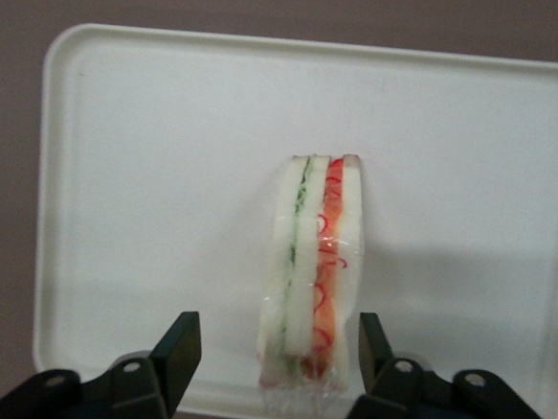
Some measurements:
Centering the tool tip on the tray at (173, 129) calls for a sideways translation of 8.4 centimeters left.
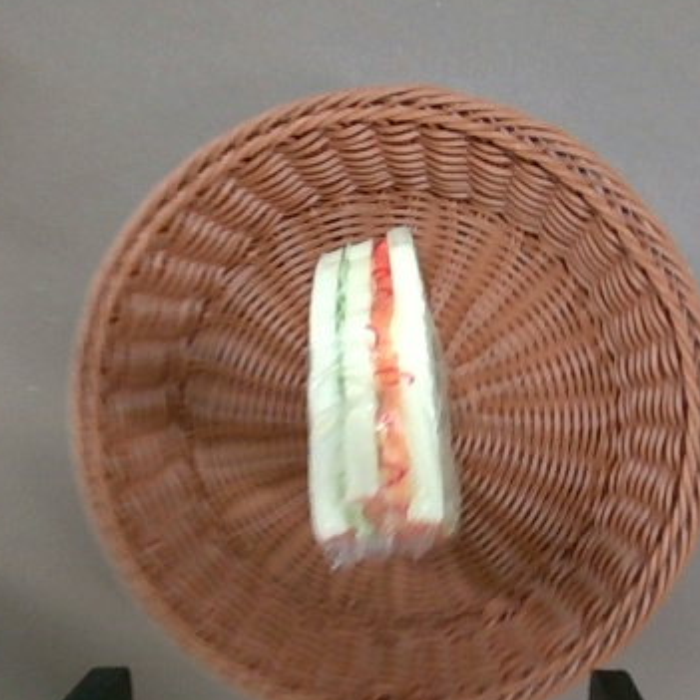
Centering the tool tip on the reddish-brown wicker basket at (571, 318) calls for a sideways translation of 8.4 centimeters right.
